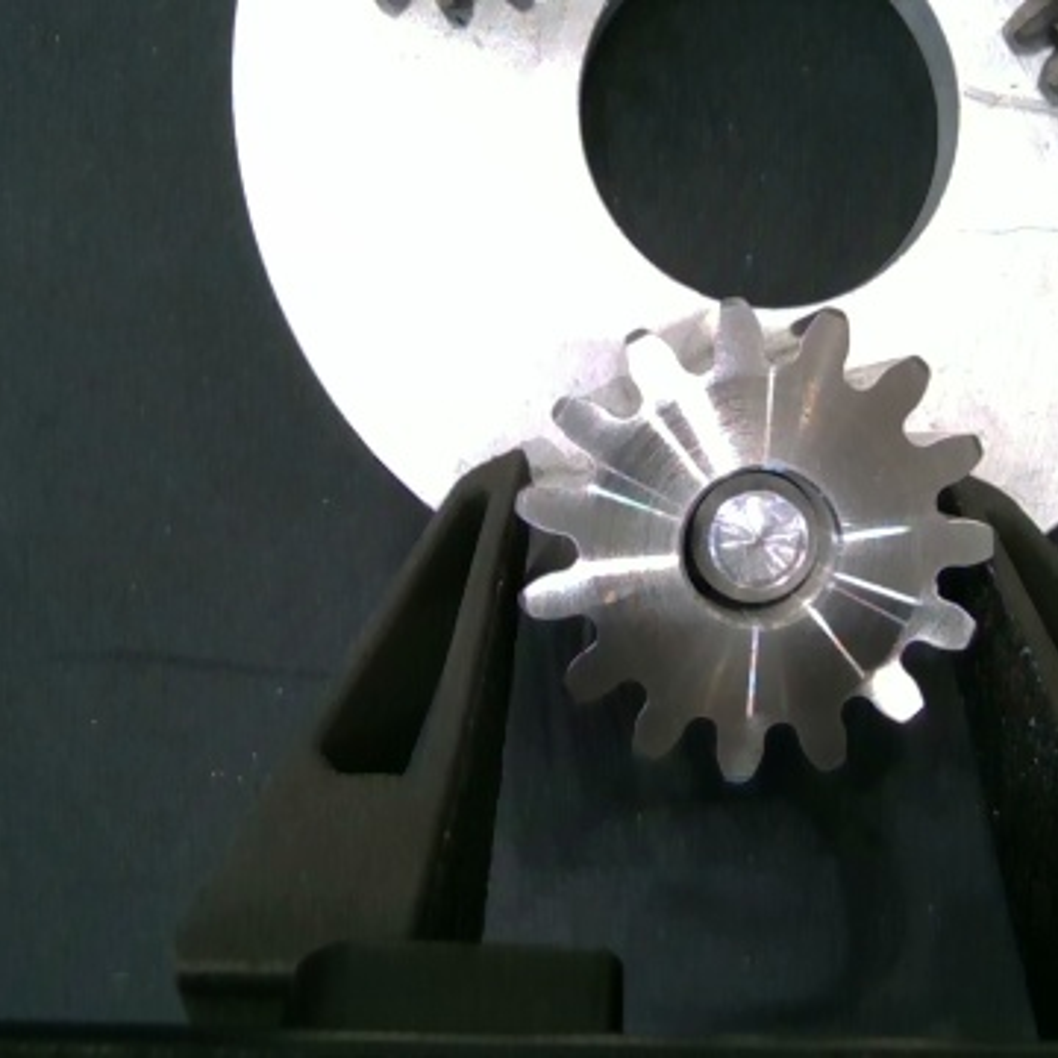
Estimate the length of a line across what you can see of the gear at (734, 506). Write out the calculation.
Real size ≈ 4.5 cm
Edge pixels: (629, 341), (856, 695)
Size in pixels = √((856 - 629)² + (695 - 341)²) = 421 px
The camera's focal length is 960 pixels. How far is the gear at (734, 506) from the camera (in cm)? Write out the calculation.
Depth = focal length × real size / size in pixels = 960 × 4.5 / 421 = 10.3 cm
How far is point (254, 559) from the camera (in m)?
0.132
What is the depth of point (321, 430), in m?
0.131
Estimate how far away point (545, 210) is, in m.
0.123
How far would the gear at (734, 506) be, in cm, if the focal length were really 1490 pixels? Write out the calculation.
Depth = focal length × real size / size in pixels = 1490 × 4.5 / 421 = 15.9 cm
